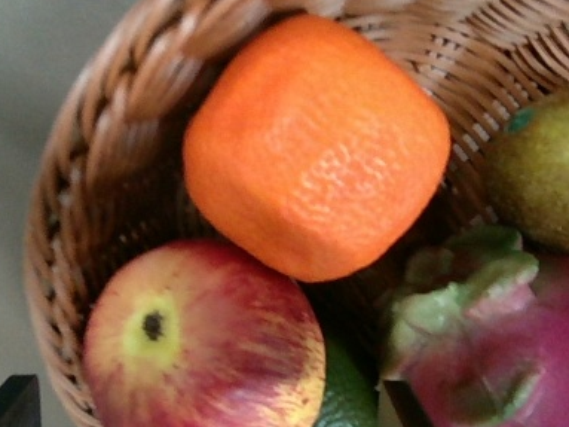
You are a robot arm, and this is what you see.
<question>If the wrist camera rolled 180 degrees about its lens axis, on which side of the apple would the orange fruit at (317, 145) appear, right or left? Format: JSON</question>
<answer>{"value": "left"}</answer>
<question>Suppose the orange fruit at (317, 145) gets packed so it sits right over the apple. In the photo, does the orange fruit at (317, 145) move left or right? Format: JSON</question>
<answer>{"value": "left"}</answer>
<question>If you pan a magnifier downward starting at the photo's top edge, which of the apple or the orange fruit at (317, 145) does it pass over first? Format: JSON</question>
<answer>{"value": "the orange fruit"}</answer>
